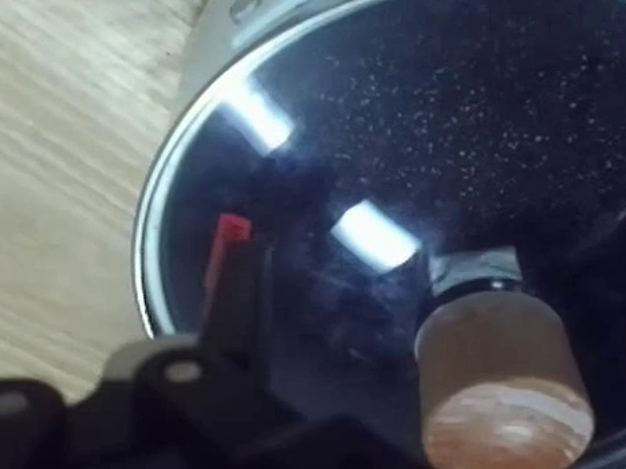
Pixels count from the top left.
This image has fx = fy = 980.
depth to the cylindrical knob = 21.4 centimetres
